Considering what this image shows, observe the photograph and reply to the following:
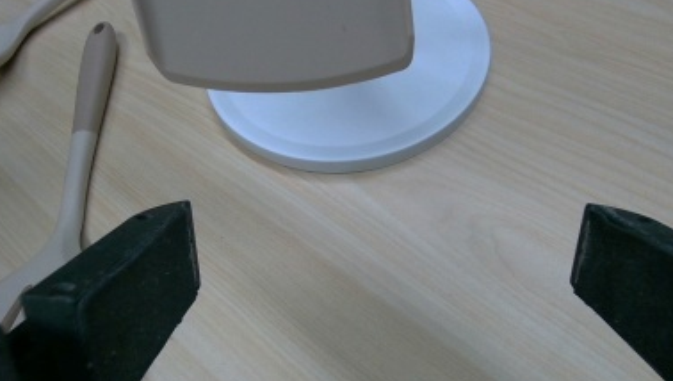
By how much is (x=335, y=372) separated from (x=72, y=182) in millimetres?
207

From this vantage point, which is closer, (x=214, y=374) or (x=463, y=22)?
(x=214, y=374)

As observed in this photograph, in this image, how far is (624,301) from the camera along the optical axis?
76 mm

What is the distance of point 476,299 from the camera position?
7.77 inches

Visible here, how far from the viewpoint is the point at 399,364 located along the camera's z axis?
188 millimetres

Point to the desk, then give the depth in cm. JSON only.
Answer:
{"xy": [470, 244], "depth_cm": 21.2}

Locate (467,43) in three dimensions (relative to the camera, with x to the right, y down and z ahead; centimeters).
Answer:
(9.3, -10.4, 27.0)

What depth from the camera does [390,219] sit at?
224 mm

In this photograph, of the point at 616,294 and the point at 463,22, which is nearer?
the point at 616,294

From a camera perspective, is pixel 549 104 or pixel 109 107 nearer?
pixel 549 104

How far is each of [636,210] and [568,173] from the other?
0.04 metres

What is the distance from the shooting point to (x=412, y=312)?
198 millimetres

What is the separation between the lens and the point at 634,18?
0.921 feet

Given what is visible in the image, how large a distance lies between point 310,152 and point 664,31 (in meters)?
0.27

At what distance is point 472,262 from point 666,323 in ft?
0.46

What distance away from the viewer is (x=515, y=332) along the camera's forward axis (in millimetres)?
188

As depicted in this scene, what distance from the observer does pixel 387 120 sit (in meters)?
0.25

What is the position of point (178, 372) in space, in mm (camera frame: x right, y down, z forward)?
(-80, 92, 198)
